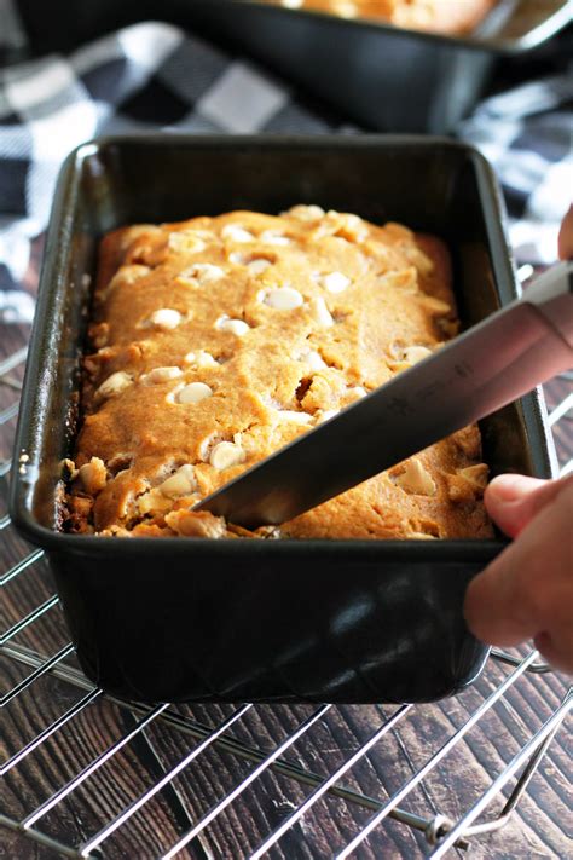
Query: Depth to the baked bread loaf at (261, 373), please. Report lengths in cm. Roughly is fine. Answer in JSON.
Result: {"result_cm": 48}
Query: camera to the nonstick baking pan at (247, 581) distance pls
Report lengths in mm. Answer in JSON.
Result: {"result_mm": 405}
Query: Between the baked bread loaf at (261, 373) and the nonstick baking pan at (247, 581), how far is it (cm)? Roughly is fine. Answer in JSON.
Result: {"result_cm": 9}
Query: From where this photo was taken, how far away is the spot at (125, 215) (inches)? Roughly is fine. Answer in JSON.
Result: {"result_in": 22}
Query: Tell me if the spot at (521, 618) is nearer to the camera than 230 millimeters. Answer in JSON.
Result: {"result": false}
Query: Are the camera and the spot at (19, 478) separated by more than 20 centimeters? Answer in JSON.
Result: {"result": true}
